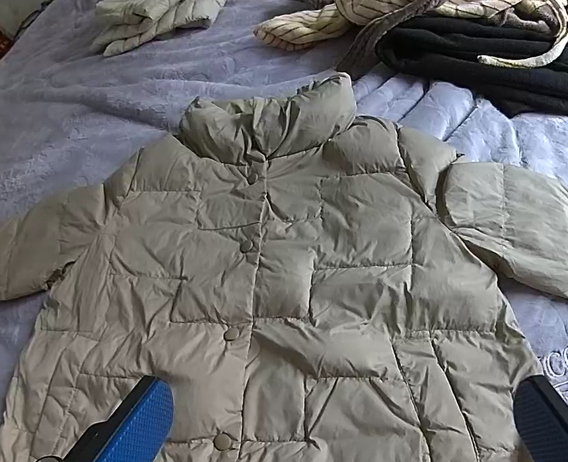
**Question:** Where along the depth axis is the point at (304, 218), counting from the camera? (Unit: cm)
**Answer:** 47.2

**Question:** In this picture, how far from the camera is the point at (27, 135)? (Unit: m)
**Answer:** 0.735

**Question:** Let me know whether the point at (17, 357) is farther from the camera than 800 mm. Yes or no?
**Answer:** No

